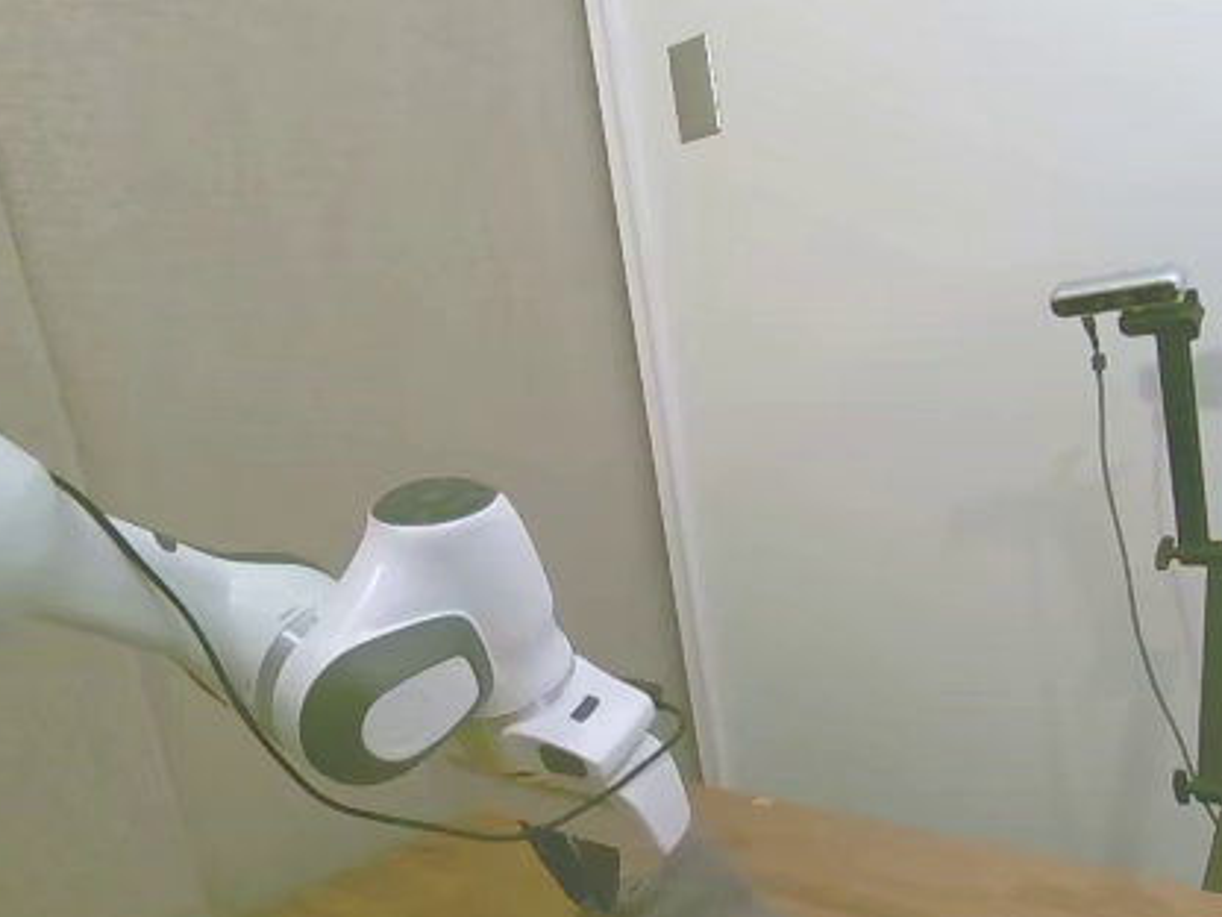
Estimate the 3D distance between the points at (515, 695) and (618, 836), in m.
0.125
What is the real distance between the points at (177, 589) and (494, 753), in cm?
19.9
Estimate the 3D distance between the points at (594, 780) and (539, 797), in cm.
7.8
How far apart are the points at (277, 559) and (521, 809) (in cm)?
22.6
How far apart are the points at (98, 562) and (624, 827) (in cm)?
33.3
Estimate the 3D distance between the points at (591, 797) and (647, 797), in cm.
4.6
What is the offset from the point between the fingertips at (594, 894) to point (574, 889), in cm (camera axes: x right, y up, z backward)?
-1.3, 0.8, 1.4
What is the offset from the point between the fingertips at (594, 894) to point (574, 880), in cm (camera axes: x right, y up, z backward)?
-1.3, 1.4, 1.6
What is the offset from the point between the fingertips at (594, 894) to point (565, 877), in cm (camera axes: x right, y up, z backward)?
-1.8, 1.7, 2.0
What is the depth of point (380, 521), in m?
0.624
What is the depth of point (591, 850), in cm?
78.5
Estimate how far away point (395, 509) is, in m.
0.625
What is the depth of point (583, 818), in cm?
74.9
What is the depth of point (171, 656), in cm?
64.4
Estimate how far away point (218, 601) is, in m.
0.647
